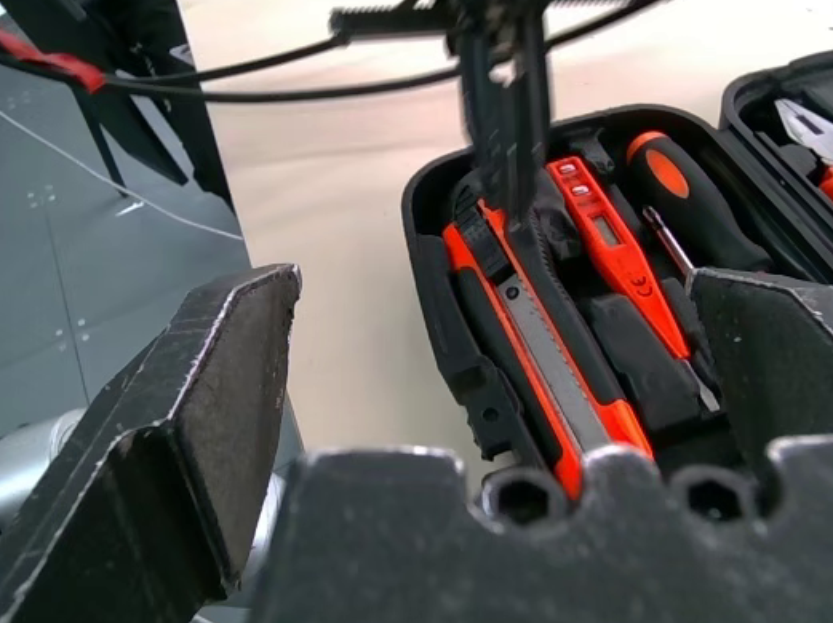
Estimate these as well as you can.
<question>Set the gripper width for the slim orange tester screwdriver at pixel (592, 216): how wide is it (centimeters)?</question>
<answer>roughly 1.8 cm</answer>
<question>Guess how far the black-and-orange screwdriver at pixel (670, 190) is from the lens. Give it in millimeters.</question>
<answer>roughly 256 mm</answer>
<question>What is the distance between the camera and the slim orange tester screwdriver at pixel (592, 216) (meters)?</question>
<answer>roughly 0.255 m</answer>
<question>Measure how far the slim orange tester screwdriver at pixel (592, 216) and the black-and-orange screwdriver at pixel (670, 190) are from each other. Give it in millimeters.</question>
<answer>roughly 34 mm</answer>
